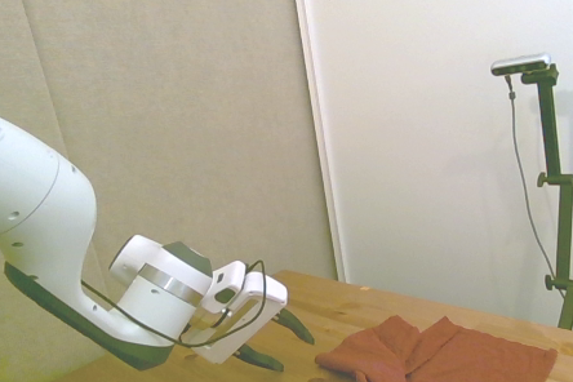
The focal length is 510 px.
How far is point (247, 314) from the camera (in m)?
0.841
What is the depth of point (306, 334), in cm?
89.2
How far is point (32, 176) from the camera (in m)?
0.494
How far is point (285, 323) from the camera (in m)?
0.865
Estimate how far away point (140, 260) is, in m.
0.731
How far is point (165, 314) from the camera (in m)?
0.686
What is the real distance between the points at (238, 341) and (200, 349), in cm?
6.7
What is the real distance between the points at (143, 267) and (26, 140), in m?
0.261
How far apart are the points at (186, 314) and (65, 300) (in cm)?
16.6
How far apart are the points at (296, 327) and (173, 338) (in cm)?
22.9
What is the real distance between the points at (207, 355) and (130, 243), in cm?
24.8
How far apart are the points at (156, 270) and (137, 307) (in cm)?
5.4
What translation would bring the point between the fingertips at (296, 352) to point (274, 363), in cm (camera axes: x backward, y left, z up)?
-0.2, 4.0, -1.9
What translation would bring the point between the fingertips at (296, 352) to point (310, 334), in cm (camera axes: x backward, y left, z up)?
1.7, -2.7, 3.7
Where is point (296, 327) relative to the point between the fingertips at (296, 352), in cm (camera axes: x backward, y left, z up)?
4.3, -0.5, 5.6
